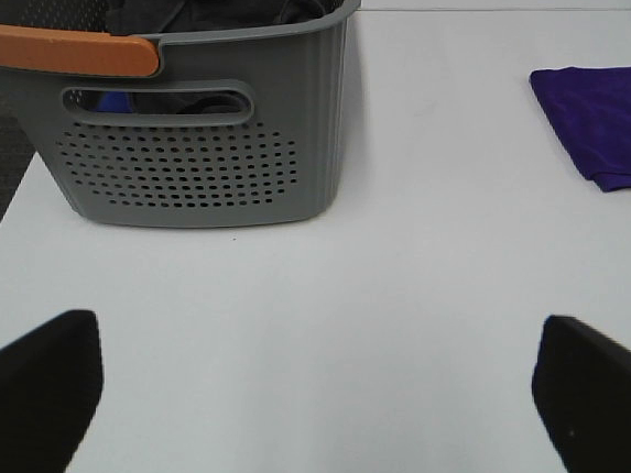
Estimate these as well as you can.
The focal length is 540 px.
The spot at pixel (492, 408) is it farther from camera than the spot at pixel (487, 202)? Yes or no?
No.

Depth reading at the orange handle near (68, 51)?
30.4 cm.

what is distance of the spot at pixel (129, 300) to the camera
42.1 cm.

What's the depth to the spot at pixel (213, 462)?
34.7 cm.

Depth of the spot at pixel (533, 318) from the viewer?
39.1 cm.

